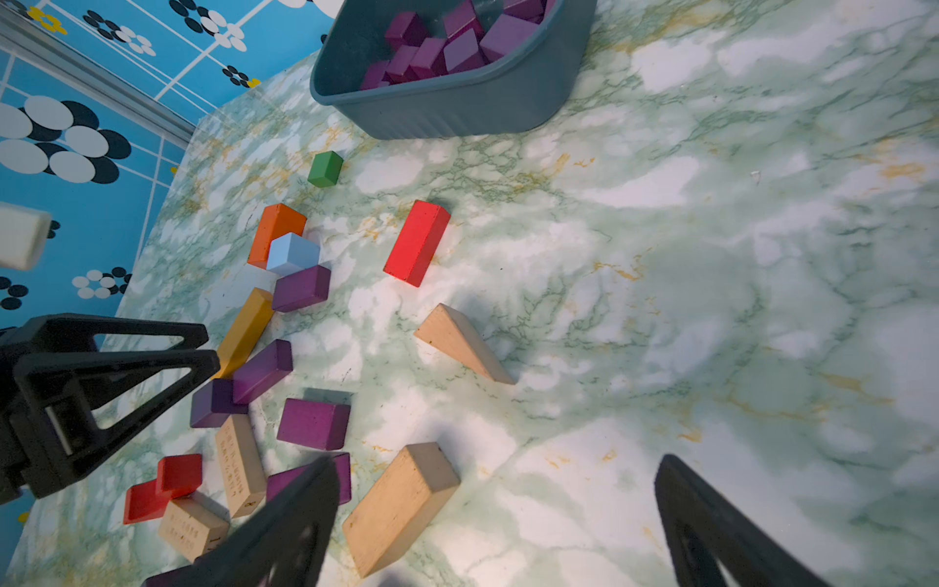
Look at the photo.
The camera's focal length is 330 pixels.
1. Consider the purple brick at pixel (x=314, y=422). Is the dark blue-grey plastic storage bin at pixel (x=506, y=96) to its right or its left in the image? Answer in JSON.
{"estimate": "right"}
2. one word, left or right: which side of the dark blue-grey plastic storage bin at pixel (x=506, y=96) is the purple bar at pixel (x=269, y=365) on in the picture? Answer in JSON.
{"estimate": "left"}
3. If the robot picked up the red block at pixel (x=425, y=225), would it need to carry it left or right to reach the purple bar? Answer in JSON.
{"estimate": "left"}
4. i need to know: does the purple bar go farther from the camera or closer to the camera when it's moved to the tan block at pixel (x=389, y=518)? Answer in JSON.
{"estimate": "closer"}
